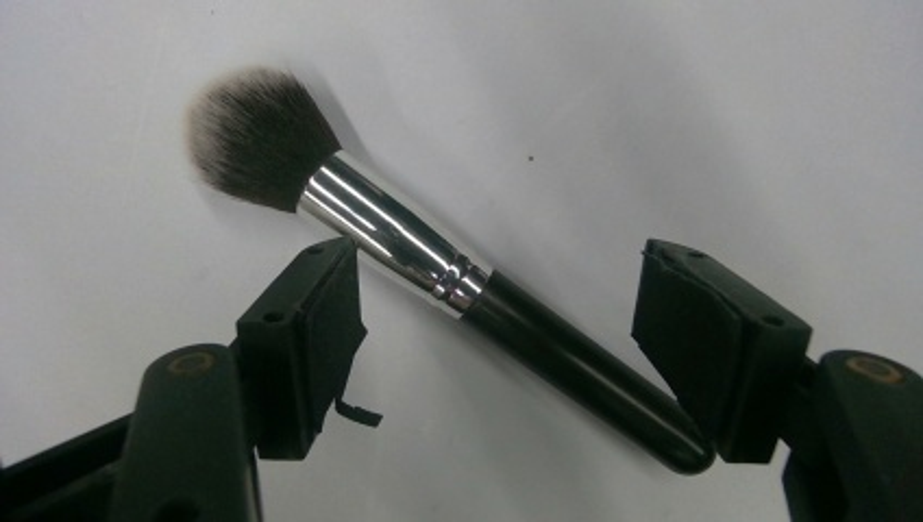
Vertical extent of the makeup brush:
2.6 cm.
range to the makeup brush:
10.8 cm.
